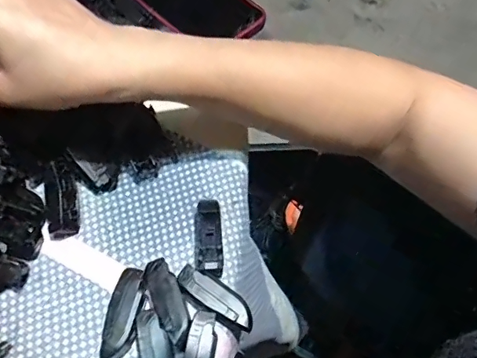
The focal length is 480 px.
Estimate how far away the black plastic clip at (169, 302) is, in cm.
29.1
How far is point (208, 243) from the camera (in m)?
0.309
